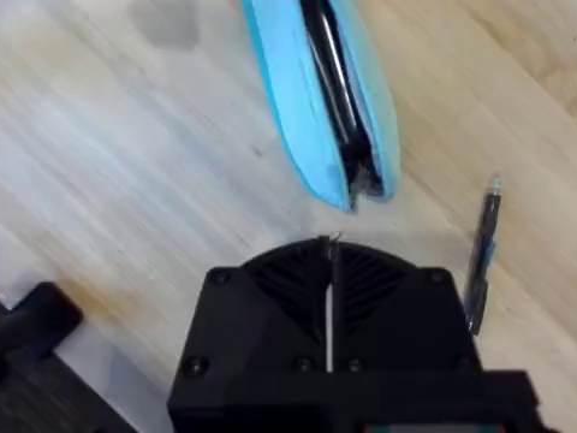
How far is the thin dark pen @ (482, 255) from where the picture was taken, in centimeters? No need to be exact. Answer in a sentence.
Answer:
The thin dark pen @ (482, 255) is at a depth of 36 centimeters.
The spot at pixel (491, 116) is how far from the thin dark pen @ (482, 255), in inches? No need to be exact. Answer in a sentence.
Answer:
The distance from the thin dark pen @ (482, 255) to the spot at pixel (491, 116) is 5 inches.
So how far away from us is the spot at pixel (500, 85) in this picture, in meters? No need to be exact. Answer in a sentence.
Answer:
From the lens, the spot at pixel (500, 85) is about 0.36 meters away.
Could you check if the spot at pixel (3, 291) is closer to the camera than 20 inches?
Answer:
Yes
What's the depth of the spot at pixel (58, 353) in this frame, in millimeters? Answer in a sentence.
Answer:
The spot at pixel (58, 353) has a depth from the camera of 383 millimeters.
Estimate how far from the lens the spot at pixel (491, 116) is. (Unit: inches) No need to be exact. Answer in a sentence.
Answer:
The z-distance from the camera to the spot at pixel (491, 116) is 14 inches.
